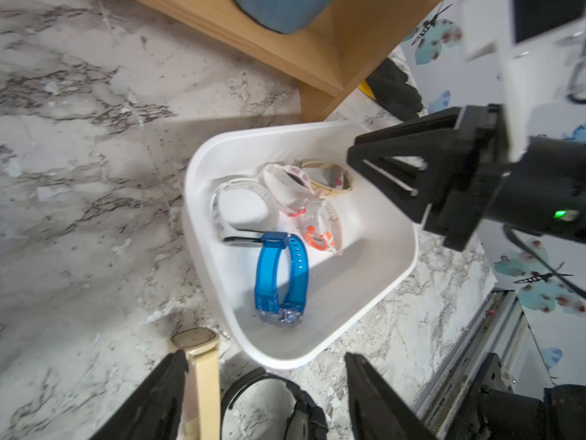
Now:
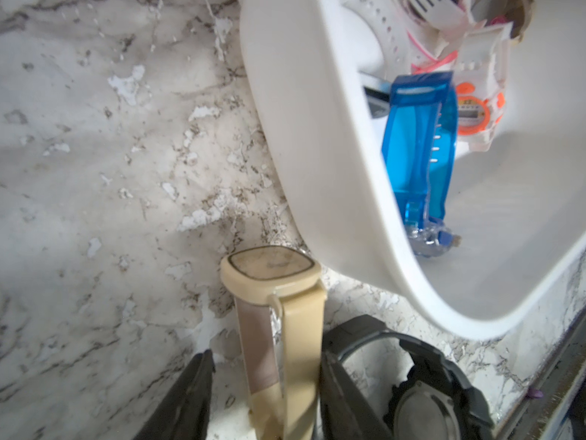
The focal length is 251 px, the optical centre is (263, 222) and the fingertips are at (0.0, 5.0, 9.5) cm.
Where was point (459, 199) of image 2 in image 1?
[327, 285]
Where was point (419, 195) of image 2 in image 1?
[274, 296]
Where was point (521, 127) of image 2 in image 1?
[367, 235]
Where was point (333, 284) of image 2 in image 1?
[241, 349]
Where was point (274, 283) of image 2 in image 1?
[193, 348]
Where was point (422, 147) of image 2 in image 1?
[275, 270]
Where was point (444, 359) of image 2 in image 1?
[299, 389]
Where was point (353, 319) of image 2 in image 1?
[252, 370]
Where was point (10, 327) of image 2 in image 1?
[49, 386]
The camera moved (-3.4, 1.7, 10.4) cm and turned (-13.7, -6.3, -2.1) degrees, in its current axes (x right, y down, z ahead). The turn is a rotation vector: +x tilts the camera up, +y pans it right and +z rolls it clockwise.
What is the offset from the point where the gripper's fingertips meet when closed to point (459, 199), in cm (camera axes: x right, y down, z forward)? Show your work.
In image 1: (327, 285)
Lens distortion: small
Corrected for the turn = (327, 285) rotated by (13.7, 6.3, 2.1) degrees = (354, 228)
Disparity in x = 354 - 459 = -105 px
Pixels from centre = 354 - 263 = 91 px
Depth = (focal length · move right - pixels from centre · move ahead) / disparity = (251 · (-3.4) - 91 · 10.4) / (-105) = (-853.4 - 946.4) / (-105) = -1799.8 / (-105) = 17.1 cm
Right of the camera = (x - centre x) · depth / focal length = (459 - 263) · 17.1 / 251 = 13.4 cm
Down from the camera = (y - centre y) · depth / focal length = (199 - 222) · 17.1 / 251 = -1.6 cm
From the fingertips = (right, down, depth) - fingertips = (13.4, -1.6, 17.1) - (0.0, 5.0, 9.5) = (13.4, -6.6, 7.6) cm
Between the fingers? no
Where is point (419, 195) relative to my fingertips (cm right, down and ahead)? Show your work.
In image 1: (274, 296)
Lens distortion: small
Corrected for the turn = (274, 296) rotated by (13.7, 6.3, 2.1) degrees = (299, 235)
Disparity in x = 299 - 419 = -120 px
Pixels from centre = 299 - 263 = 36 px
Depth = (focal length · move right - pixels from centre · move ahead) / disparity = (251 · (-3.4) - 36 · 10.4) / (-120) = (-853.4 - 374.4) / (-120) = -1227.8 / (-120) = 10.2 cm
Right of the camera = (x - centre x) · depth / focal length = (419 - 263) · 10.2 / 251 = 6.3 cm
Down from the camera = (y - centre y) · depth / focal length = (195 - 222) · 10.2 / 251 = -1.1 cm
From the fingertips = (right, down, depth) - fingertips = (6.3, -1.1, 10.2) - (0.0, 5.0, 9.5) = (6.3, -6.1, 0.7) cm
Between the fingers? no
